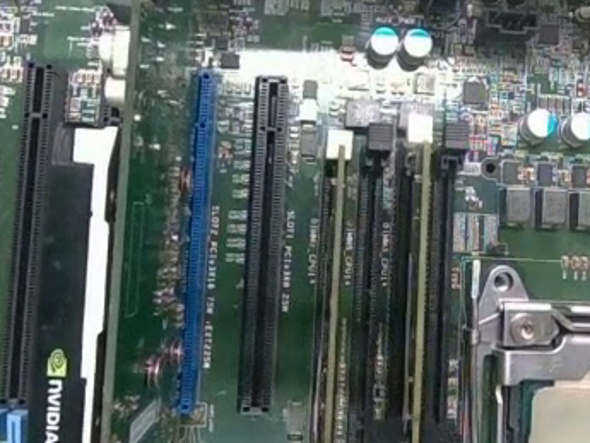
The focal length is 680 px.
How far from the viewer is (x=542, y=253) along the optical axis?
0.19 metres

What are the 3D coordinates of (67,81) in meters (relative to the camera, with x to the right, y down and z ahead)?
(-0.063, -0.039, 0.194)

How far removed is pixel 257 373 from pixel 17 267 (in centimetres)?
6.9

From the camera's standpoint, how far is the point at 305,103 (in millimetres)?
191

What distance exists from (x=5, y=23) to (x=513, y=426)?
0.18 meters

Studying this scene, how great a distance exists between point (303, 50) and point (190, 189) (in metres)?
0.05

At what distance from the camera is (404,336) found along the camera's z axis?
0.18 m

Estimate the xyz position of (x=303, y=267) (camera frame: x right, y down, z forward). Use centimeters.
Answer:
(0.3, 1.3, 19.0)

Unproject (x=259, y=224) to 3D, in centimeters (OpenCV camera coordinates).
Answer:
(-0.9, 0.1, 18.8)

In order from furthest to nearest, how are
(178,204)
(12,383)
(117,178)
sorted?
(12,383) → (178,204) → (117,178)

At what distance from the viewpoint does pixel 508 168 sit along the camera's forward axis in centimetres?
19.0

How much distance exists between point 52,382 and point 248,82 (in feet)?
0.33

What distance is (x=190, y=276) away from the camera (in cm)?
18.4

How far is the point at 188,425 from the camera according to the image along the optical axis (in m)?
0.19

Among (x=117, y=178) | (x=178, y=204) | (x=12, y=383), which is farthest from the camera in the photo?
(x=12, y=383)

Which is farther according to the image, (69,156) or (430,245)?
(430,245)

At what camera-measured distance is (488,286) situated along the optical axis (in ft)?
0.62

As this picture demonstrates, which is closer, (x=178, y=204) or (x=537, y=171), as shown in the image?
(x=178, y=204)

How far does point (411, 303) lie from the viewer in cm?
18.6

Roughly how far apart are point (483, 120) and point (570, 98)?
0.089 feet

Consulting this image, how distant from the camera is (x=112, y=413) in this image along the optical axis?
0.399 feet

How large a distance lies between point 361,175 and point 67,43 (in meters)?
0.09

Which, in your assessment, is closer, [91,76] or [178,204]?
[178,204]
